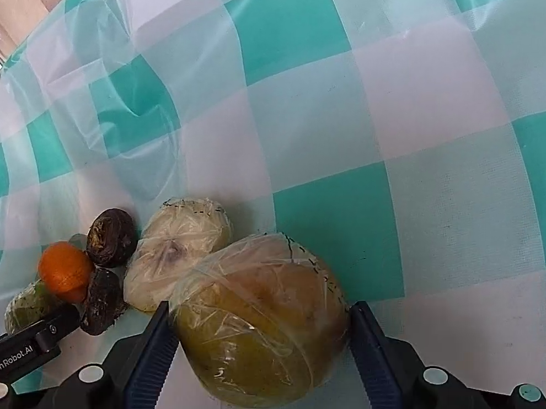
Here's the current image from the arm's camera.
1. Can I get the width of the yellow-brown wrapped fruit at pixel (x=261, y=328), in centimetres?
Approx. 5.3 cm
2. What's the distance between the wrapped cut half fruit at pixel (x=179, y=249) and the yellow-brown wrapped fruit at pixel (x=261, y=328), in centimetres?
Approx. 7.6 cm
